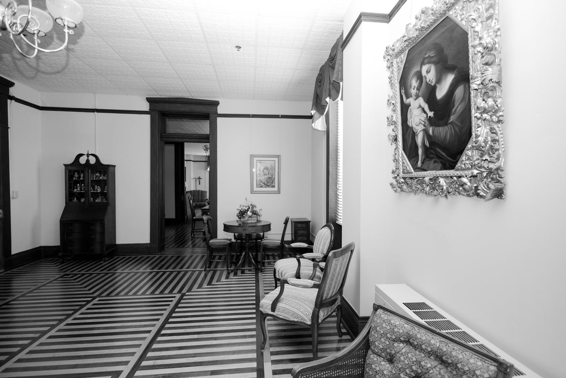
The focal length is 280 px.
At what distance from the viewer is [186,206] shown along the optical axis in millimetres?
12117

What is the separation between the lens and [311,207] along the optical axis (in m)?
6.95

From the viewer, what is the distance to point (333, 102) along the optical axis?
449cm

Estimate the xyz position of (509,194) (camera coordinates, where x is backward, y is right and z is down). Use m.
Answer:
(-1.40, 1.14, 0.03)

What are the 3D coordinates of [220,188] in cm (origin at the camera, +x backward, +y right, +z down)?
(-677, -152, -2)

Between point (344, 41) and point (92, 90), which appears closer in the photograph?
point (344, 41)

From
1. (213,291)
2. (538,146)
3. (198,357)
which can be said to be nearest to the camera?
(538,146)

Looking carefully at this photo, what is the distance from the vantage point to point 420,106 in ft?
6.70

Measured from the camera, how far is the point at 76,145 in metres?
6.33

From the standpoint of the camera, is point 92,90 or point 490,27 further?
point 92,90

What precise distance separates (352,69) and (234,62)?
2.51 metres

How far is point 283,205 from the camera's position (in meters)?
6.96

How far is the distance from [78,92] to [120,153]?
1618 millimetres

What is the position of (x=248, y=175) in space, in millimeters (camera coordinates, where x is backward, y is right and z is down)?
(-6871, -845, -324)

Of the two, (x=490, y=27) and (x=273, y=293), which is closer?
(x=490, y=27)

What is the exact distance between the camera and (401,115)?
2342 mm

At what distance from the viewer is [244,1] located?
3135 millimetres

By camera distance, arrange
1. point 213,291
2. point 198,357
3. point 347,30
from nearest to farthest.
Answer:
point 198,357 < point 347,30 < point 213,291

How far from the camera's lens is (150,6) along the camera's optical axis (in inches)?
128

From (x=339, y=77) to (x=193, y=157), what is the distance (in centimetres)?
1386

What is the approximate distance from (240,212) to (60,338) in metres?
3.23

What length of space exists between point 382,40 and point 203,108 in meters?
4.92

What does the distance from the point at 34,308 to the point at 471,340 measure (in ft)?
16.0
